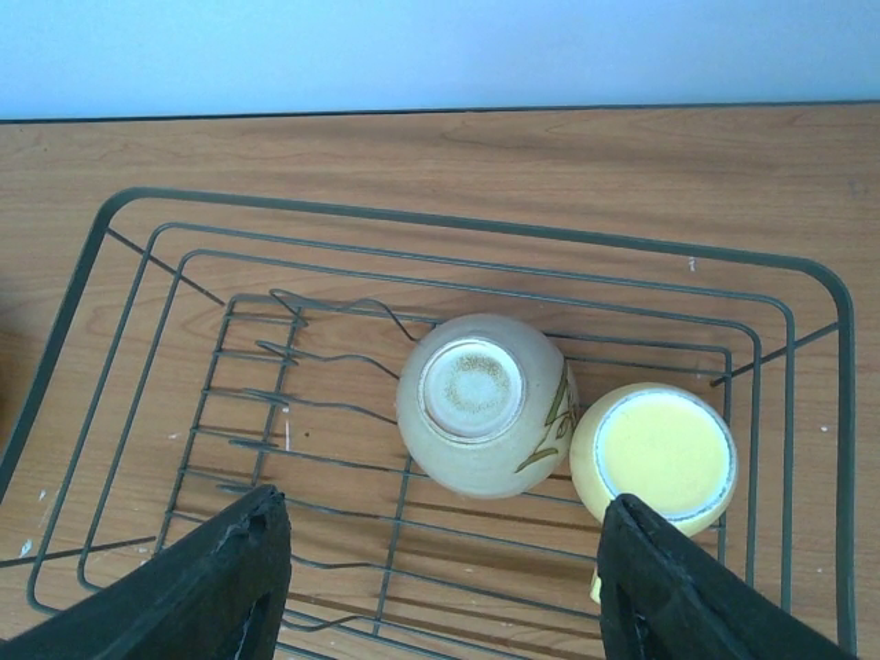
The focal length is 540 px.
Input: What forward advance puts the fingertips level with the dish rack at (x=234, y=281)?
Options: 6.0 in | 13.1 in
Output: 13.1 in
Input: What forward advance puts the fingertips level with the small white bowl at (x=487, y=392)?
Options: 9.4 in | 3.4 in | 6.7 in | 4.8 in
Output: 6.7 in
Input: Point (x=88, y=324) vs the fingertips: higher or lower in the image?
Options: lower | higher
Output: higher
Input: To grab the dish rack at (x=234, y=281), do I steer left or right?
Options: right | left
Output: left
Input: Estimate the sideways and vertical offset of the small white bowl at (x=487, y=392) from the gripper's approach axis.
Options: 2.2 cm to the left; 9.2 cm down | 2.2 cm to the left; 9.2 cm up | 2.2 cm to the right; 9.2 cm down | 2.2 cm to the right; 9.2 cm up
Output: 2.2 cm to the right; 9.2 cm down
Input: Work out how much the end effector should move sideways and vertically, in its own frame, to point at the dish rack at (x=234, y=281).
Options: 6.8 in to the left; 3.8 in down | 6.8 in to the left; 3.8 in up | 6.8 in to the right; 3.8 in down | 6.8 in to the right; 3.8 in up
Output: 6.8 in to the left; 3.8 in down
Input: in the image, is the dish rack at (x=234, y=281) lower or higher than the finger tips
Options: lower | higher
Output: higher
